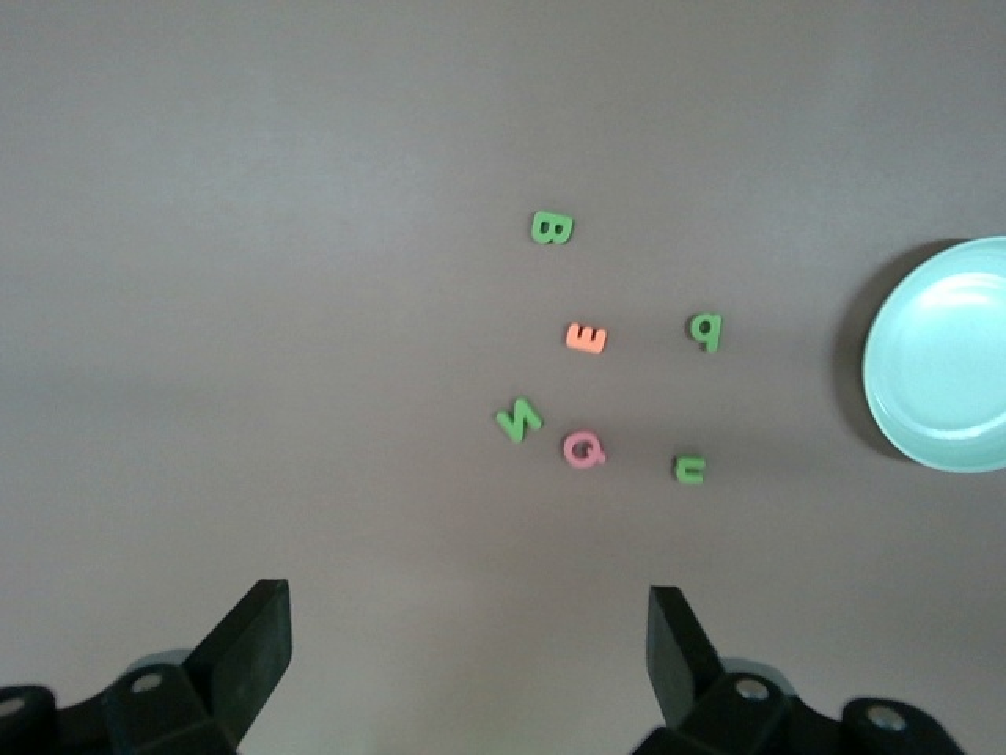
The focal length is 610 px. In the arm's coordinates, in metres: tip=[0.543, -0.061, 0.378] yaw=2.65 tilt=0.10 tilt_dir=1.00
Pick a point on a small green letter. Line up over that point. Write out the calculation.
Small green letter: pixel (550, 228)
Going straight down, the gripper lands at: (499, 377)
Offset right in the image ≈ 0.045 m
Offset up in the image ≈ 0.124 m
Image right, in the arm's axes = (cos(yaw), sin(yaw)) = (cos(2.65), sin(2.65)) = (-0.882, 0.472)
Image up, in the arm's axes = (-sin(yaw), cos(yaw)) = (-0.472, -0.882)
Move = offset right × image right + offset up × image up = 0.045 × (-0.882, 0.472) + 0.124 × (-0.472, -0.882) = (-0.098, -0.088) m
Goal = tip + move = (0.543, -0.061) + (-0.098, -0.088) = (0.445, -0.149) m
Length of the move = √((-0.098)² + (-0.088)²) = 0.132 m
Lined up already (within 0.02 m)? 0.132 ≥ 0.02, so no
